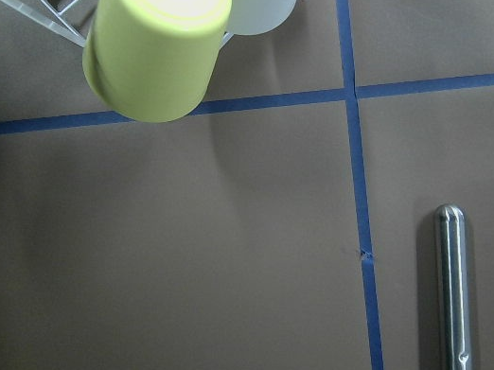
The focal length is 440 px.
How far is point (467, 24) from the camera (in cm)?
35.8
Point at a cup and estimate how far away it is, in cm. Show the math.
Location: (151, 48)
Opposite edges: (96, 9), (219, 46)
Size in pixels = √((219 - 96)² + (46 - 9)²) = 128 px
Physical size ≈ 6.1 cm
Depth = focal length × physical size / size in pixels = 440 × 6.1 / 128 = 21.0 cm
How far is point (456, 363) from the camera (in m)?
0.35
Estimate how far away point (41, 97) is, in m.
0.35
